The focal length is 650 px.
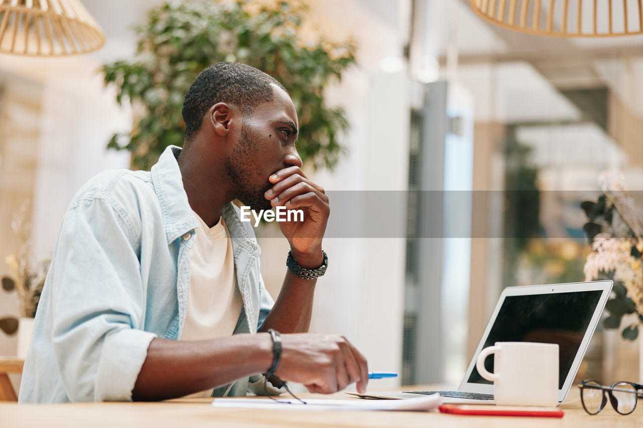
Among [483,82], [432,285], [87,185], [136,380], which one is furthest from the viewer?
[483,82]

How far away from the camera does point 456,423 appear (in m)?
0.78

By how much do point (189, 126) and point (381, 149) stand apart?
1912 millimetres

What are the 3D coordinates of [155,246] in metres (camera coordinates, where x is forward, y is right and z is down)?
(1.08, -0.28, 0.05)

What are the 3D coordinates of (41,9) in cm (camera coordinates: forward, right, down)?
(193, -84, -61)

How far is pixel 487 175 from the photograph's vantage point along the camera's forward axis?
3.74 metres

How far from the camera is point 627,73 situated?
3.44 meters

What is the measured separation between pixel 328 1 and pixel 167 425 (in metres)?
3.33

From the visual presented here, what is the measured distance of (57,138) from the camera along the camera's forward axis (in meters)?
3.57

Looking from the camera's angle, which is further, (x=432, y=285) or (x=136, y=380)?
(x=432, y=285)

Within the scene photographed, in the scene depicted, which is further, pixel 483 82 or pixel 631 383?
pixel 483 82

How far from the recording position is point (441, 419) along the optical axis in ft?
2.68

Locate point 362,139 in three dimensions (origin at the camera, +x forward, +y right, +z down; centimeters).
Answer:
(361, 23, -42)

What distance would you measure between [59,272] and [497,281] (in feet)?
10.0

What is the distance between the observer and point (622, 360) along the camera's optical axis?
3281 mm

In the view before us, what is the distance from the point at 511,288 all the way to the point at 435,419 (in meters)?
0.72

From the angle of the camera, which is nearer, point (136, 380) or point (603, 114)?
point (136, 380)

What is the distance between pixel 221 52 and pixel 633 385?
197 cm

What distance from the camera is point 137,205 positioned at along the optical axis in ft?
3.47

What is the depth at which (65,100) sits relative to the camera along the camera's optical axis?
3613mm

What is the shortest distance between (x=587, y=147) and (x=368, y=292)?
4.83 feet

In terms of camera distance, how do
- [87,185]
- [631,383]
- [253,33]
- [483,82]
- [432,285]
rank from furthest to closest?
[483,82] > [432,285] > [253,33] > [631,383] > [87,185]

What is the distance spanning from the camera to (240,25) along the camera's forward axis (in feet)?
8.51
